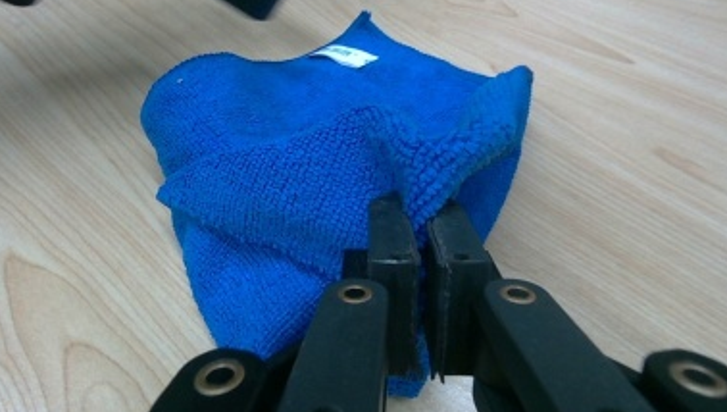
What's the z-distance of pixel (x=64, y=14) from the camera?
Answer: 29.1 centimeters, roughly.
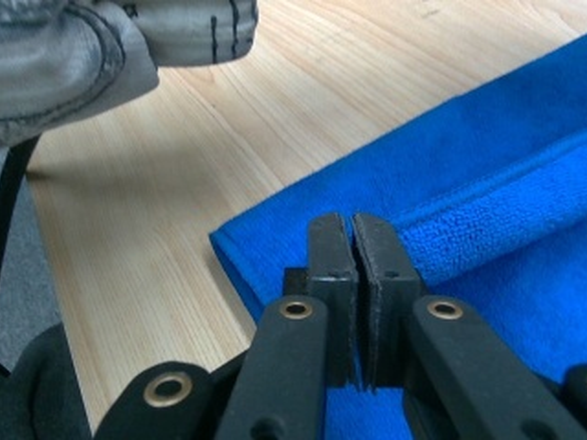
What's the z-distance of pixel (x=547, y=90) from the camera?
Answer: 22.2 centimeters, roughly.
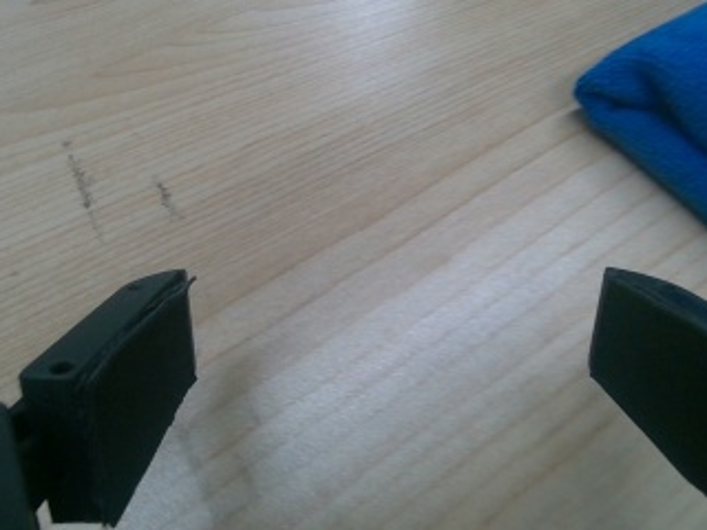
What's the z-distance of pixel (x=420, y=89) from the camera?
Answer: 15.9 centimeters, roughly.
